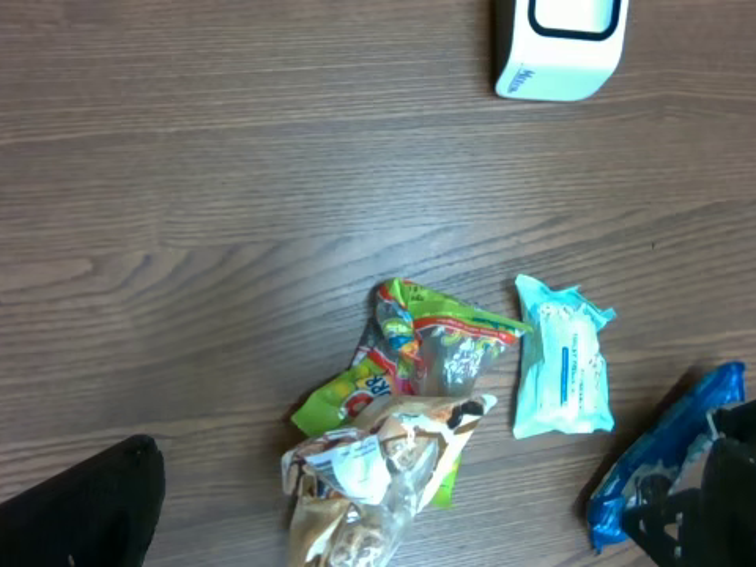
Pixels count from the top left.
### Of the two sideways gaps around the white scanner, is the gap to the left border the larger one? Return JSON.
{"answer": "yes"}

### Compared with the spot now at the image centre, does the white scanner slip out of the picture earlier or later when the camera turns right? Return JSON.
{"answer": "later"}

